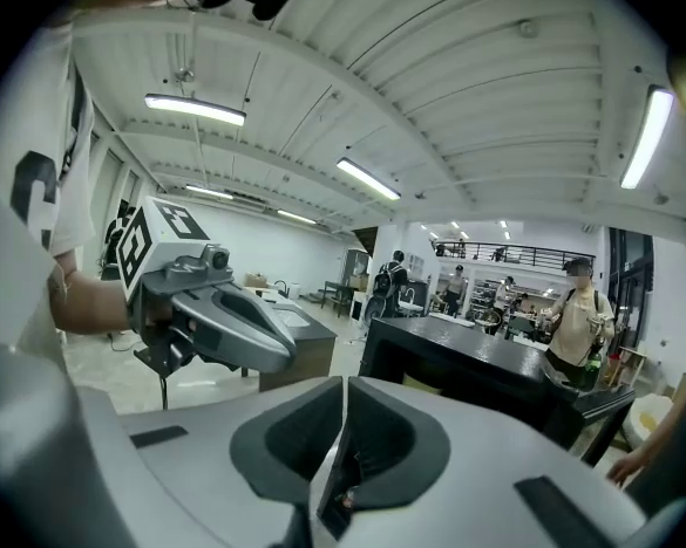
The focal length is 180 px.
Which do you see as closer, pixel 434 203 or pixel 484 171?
pixel 484 171

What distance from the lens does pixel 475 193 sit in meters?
2.49

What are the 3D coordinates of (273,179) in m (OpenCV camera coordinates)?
(-1.546, -2.130, 3.638)

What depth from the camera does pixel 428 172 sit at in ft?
8.01

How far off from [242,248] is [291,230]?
1678mm

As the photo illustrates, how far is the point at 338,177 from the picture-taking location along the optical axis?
323.8cm

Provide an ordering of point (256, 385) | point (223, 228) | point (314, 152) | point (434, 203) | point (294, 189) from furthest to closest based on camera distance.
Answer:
point (223, 228)
point (294, 189)
point (434, 203)
point (314, 152)
point (256, 385)

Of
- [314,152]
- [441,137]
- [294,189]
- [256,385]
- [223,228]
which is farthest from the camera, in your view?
[223,228]

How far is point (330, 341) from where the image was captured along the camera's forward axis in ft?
3.64

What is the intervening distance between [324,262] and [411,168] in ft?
13.87

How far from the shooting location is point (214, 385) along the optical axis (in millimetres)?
1240

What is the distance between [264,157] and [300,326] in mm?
2922

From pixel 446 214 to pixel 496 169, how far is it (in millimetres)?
1463

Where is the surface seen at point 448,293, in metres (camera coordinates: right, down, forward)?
(2.502, 0.431, 3.802)

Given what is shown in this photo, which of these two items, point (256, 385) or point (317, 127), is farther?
point (317, 127)

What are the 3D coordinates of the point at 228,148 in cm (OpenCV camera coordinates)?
(-183.9, -205.4, 227.8)

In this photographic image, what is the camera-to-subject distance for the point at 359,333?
378.6 cm

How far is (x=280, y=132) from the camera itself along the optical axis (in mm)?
2133

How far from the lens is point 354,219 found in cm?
528.4

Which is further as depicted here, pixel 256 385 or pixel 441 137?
pixel 441 137

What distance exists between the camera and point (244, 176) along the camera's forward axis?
354.5cm

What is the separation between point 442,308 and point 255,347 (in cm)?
436.5

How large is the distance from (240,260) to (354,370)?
4826 mm
